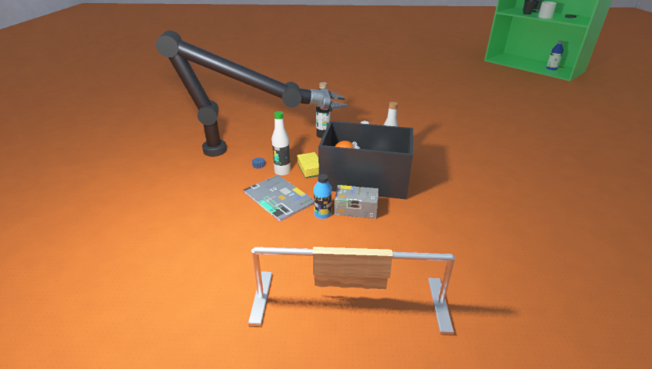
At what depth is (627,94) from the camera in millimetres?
2126

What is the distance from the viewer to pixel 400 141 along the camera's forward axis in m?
1.413

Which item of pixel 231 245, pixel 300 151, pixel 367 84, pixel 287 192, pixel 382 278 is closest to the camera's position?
pixel 382 278

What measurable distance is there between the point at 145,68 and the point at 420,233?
2122 mm

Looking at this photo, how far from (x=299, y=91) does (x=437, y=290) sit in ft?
2.790

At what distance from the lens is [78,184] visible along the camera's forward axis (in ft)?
4.548

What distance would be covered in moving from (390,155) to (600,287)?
2.141ft

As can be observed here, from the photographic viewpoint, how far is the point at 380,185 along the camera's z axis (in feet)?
4.287

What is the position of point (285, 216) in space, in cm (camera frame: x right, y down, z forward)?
(-12.6, 9.9, 122.6)

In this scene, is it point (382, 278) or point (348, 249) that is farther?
point (382, 278)

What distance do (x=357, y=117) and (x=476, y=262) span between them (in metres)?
0.990

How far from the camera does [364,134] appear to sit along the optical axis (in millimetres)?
1427

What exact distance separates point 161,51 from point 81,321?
2.835 feet

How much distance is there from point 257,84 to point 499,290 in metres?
1.015

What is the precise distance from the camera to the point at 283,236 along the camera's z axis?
116.3 cm

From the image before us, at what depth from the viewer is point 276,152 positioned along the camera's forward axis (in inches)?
54.83

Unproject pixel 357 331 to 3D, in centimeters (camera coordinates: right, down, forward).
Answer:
(7.1, 33.4, 89.4)

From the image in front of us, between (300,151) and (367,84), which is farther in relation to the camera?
(367,84)

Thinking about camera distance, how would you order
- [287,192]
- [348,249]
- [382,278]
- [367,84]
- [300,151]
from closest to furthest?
1. [348,249]
2. [382,278]
3. [287,192]
4. [300,151]
5. [367,84]

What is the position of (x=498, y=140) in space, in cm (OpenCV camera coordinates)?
(73.4, -18.8, 167.5)

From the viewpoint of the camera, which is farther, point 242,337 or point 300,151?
point 300,151

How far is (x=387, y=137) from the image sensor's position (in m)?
1.415

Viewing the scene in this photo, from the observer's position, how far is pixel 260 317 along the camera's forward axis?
35.82 inches
